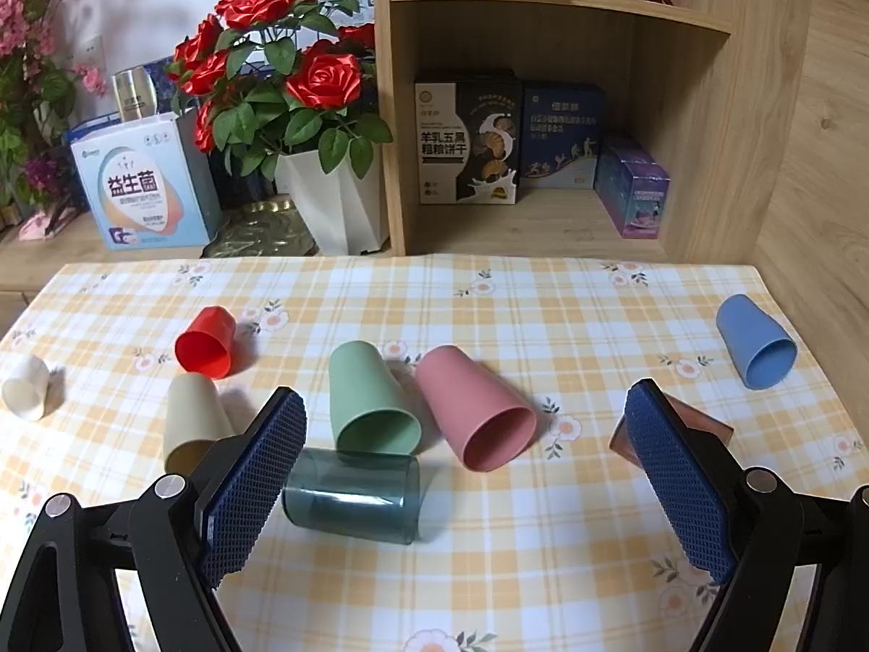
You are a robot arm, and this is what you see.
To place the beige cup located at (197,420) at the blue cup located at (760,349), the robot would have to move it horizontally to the right in the image.
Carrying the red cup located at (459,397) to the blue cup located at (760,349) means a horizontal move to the right in the frame.
